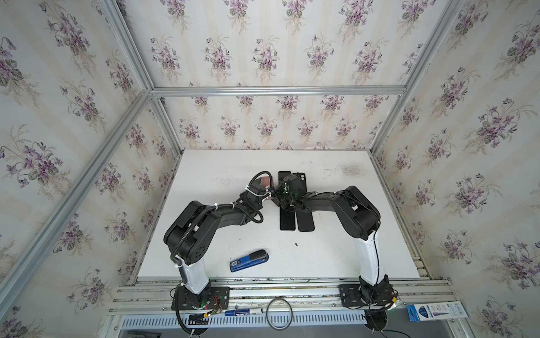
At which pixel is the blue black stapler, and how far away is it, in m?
(260, 255), 0.793 m
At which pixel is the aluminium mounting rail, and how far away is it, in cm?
(305, 294), 75.8 cm
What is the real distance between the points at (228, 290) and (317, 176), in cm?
68.4
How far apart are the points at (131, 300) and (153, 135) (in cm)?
70.4
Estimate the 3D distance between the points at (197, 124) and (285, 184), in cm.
65.6
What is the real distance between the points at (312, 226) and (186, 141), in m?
0.864
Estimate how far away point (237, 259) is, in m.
0.797
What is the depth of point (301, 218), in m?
0.948
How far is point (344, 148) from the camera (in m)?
1.282
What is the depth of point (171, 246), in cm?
49.0
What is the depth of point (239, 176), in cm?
110.4
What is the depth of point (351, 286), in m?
0.766
